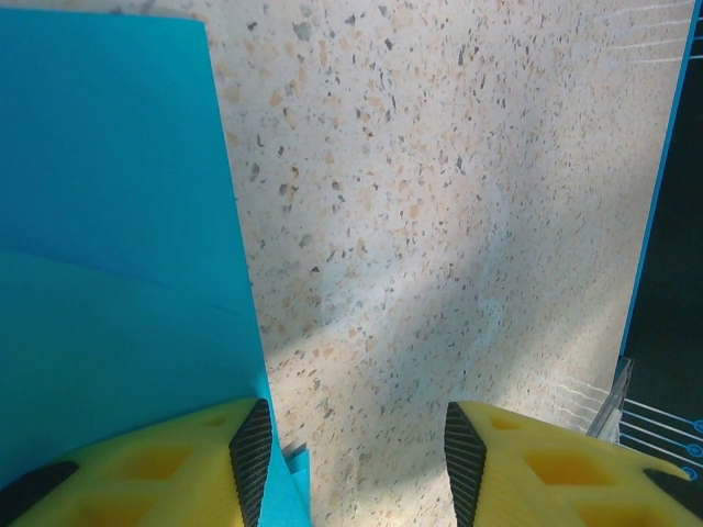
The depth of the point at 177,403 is 3.1 inches.
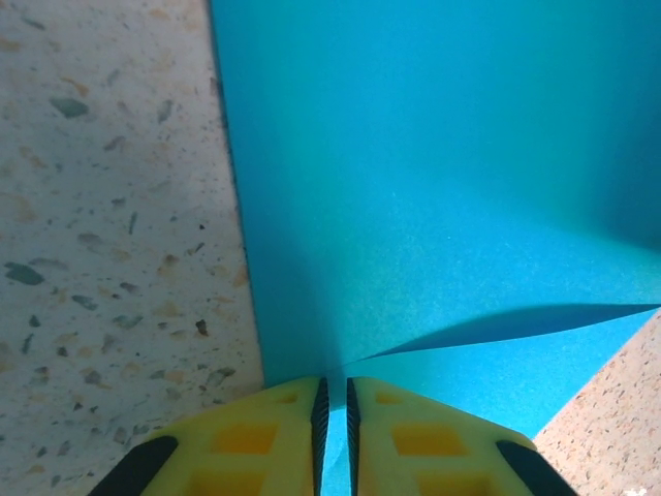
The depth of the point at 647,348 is 6.1 inches.
